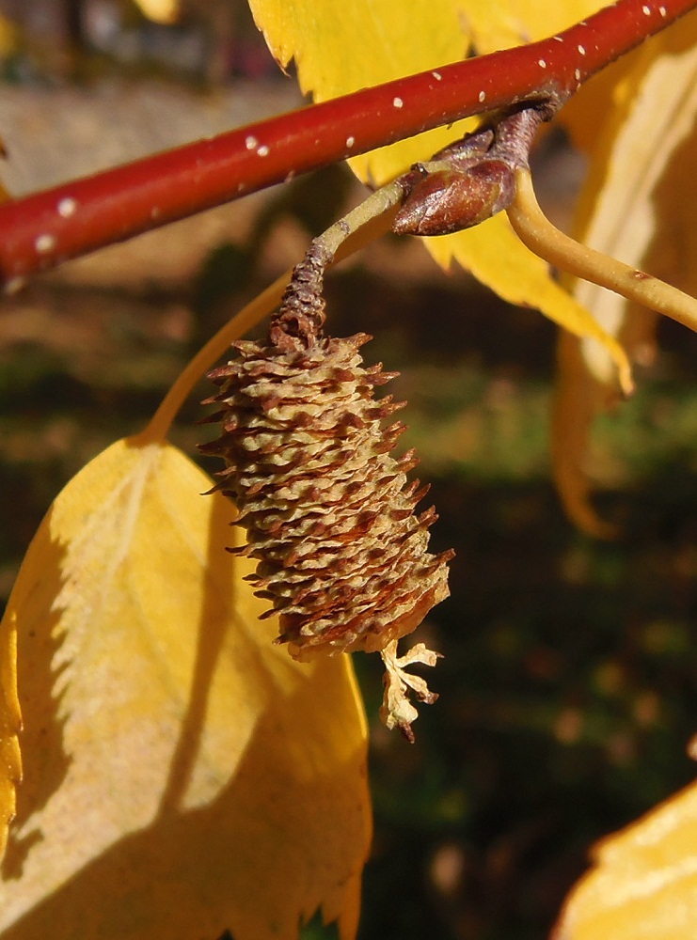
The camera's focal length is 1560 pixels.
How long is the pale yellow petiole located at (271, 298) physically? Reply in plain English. The true length of the pale yellow petiole located at (271, 298), not its pixel size, is 2.4 cm.
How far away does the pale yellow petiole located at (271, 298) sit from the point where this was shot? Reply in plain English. From where the picture was taken, the pale yellow petiole located at (271, 298) is about 10.3 cm away.
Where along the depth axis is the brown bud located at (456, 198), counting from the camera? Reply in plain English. The brown bud located at (456, 198) sits 8.9 cm from the camera.
